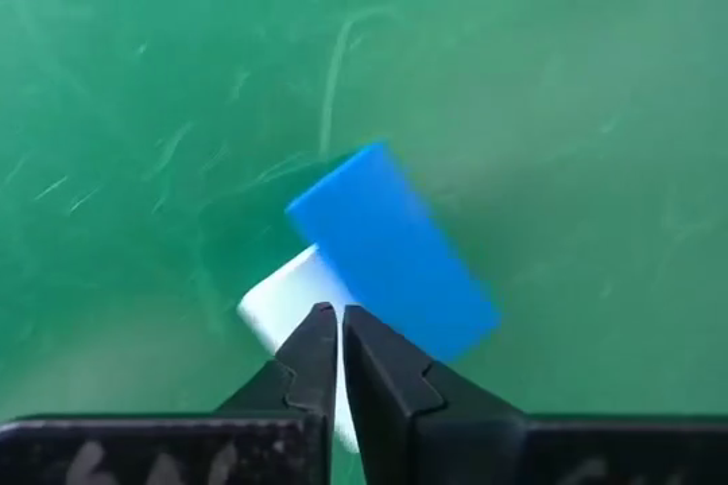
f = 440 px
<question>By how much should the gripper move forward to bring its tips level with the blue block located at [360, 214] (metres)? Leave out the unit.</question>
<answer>0.01</answer>
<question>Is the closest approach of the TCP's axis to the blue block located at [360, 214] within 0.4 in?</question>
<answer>No</answer>
